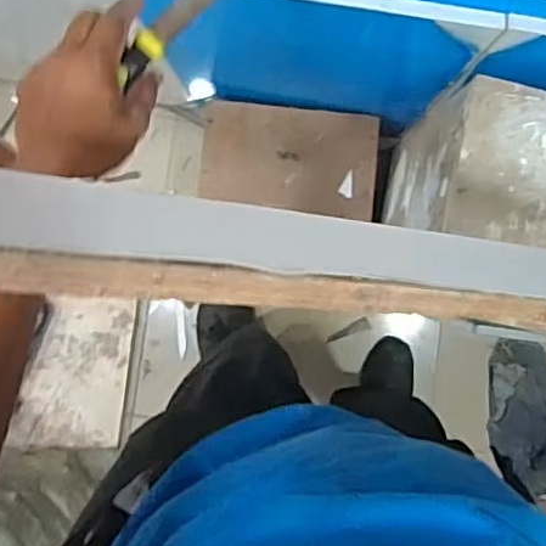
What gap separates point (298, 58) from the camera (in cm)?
128.9

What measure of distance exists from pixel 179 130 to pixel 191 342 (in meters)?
0.427

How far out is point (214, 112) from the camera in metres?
1.213

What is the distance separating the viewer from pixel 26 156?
515mm

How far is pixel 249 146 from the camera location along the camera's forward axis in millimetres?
1218

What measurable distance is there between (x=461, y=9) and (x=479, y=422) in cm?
97.9

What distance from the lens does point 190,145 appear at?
1436mm

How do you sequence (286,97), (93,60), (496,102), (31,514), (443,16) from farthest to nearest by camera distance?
(286,97) > (31,514) > (496,102) > (443,16) > (93,60)

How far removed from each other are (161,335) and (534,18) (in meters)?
1.003

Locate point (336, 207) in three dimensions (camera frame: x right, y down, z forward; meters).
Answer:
(0.115, -0.119, 1.239)

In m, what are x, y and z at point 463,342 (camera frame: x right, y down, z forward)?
(0.405, 0.144, 1.454)

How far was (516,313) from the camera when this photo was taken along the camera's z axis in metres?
0.402

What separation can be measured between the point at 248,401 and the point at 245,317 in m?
0.769

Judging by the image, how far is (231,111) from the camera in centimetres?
120.3

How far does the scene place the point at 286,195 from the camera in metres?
1.239

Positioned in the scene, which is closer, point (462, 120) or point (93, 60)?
point (93, 60)

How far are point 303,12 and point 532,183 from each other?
0.638m

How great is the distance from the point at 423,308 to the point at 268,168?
88.5 centimetres

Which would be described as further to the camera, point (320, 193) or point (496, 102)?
point (320, 193)

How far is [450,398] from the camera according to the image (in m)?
1.462

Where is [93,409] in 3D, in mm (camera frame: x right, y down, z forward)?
(-342, 259, 1456)

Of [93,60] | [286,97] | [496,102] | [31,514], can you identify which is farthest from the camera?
[286,97]

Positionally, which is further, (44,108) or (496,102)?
(496,102)
